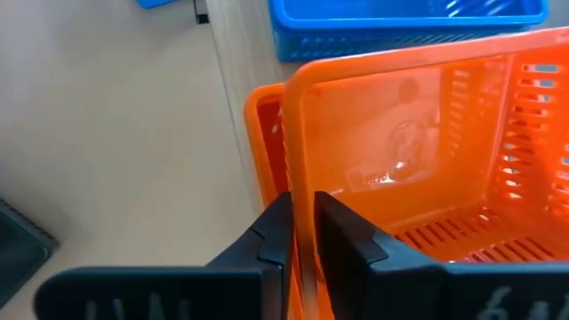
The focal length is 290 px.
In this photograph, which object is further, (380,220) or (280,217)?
(380,220)

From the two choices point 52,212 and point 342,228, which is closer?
point 342,228

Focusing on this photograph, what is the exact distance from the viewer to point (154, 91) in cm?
30.4

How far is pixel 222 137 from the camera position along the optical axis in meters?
0.313

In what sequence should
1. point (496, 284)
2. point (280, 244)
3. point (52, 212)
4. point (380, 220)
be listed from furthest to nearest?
point (52, 212)
point (380, 220)
point (280, 244)
point (496, 284)

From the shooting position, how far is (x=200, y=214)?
0.299 metres

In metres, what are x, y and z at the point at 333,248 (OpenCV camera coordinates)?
(0.014, 0.025, 0.083)

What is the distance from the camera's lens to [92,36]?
0.971ft

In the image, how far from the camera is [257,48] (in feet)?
0.670

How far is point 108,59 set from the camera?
0.297m

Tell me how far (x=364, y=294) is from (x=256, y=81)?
0.551ft

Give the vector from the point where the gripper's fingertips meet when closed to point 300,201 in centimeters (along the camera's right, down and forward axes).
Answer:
(-0.5, -0.6, -1.8)

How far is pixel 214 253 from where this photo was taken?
0.977 feet

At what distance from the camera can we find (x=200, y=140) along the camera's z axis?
308mm

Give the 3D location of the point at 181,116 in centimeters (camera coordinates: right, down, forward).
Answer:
(-10.8, -4.7, 30.7)

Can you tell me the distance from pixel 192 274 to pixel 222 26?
0.202 meters

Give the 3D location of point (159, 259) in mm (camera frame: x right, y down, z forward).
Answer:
(-124, 97, 286)

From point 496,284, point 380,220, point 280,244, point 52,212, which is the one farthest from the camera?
point 52,212

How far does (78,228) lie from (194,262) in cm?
11.3

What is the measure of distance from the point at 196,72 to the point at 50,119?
149 millimetres

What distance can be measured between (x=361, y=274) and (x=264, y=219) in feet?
0.097

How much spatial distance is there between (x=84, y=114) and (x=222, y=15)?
0.611ft

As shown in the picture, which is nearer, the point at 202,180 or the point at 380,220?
the point at 380,220

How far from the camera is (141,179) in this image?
291 mm

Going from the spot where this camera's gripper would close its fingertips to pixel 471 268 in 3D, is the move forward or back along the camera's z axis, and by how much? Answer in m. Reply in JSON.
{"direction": "back", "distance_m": 0.072}

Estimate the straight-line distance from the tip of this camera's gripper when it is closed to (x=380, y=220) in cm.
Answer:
8.7

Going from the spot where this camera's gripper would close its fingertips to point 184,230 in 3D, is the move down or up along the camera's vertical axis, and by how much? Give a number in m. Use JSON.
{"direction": "down", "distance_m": 0.052}
